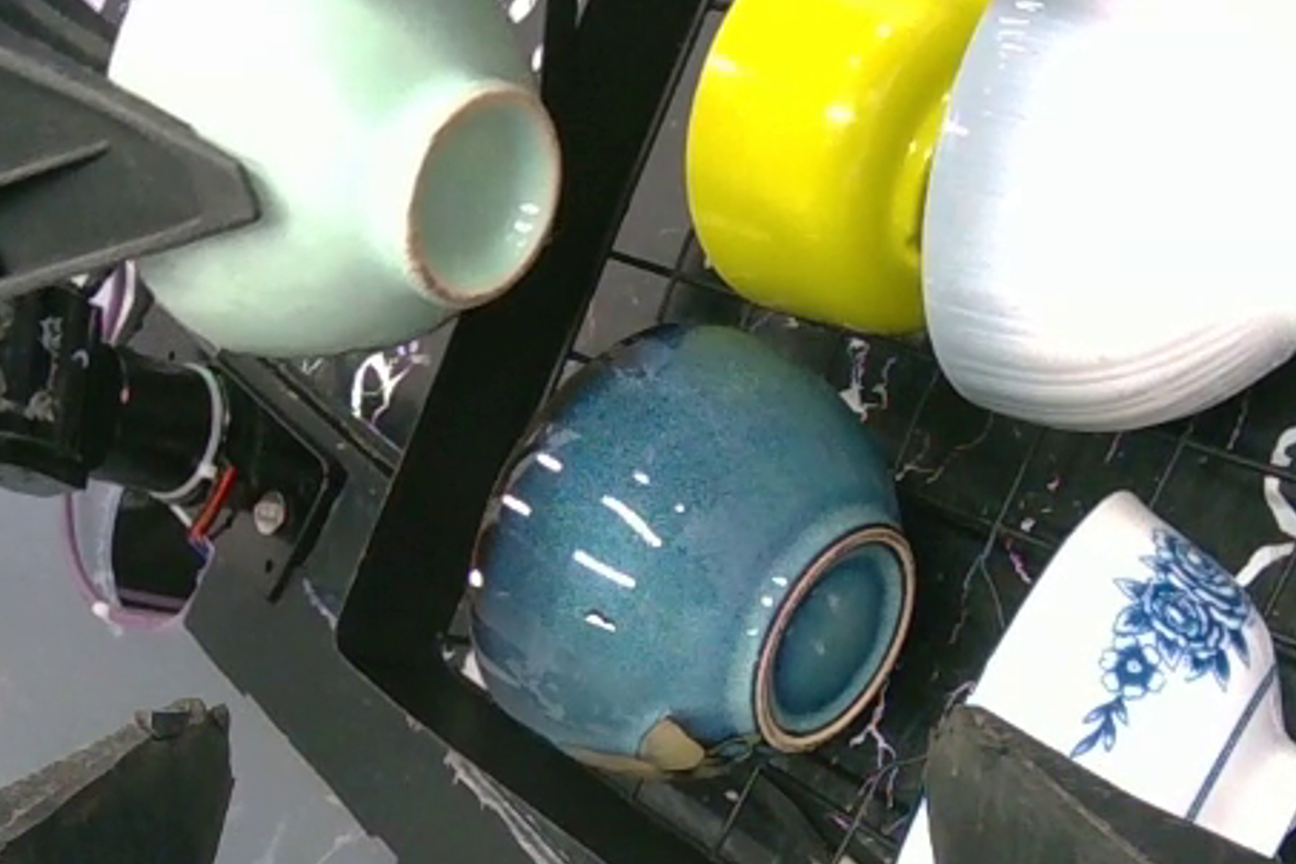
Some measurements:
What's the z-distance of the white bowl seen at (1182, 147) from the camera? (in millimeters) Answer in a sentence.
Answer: The white bowl seen at (1182, 147) lies at roughly 226 mm from the camera.
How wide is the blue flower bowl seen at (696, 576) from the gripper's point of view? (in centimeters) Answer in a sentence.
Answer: A gripper closing on the blue flower bowl seen at (696, 576) needs an opening of about 10.9 cm.
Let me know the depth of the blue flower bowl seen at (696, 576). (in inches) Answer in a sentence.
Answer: The distance from the camera to the blue flower bowl seen at (696, 576) is 10.9 in.
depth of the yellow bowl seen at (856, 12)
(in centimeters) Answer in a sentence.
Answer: The yellow bowl seen at (856, 12) sits 27.4 cm from the camera.
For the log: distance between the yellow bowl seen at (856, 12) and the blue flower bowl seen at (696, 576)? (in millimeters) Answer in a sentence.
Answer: Measured in 3D, the distance from the yellow bowl seen at (856, 12) to the blue flower bowl seen at (696, 576) is 130 mm.
